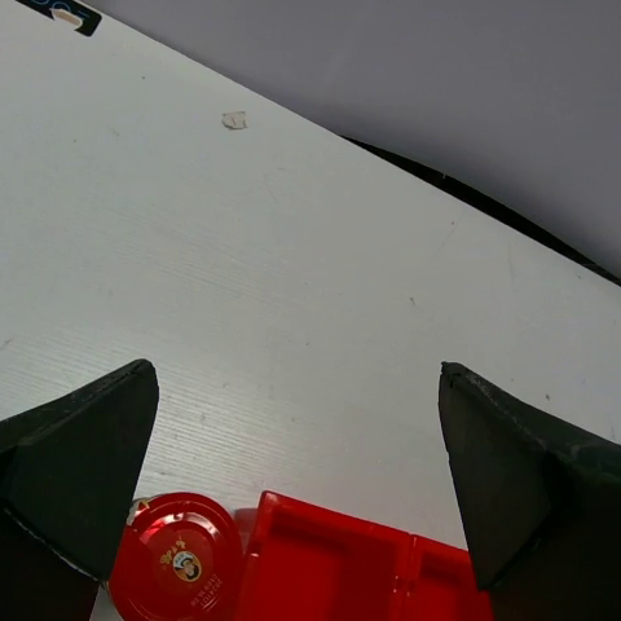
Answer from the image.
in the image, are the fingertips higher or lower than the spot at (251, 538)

Higher

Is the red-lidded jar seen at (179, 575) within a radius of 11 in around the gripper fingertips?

Yes

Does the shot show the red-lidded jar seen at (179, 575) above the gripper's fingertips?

No

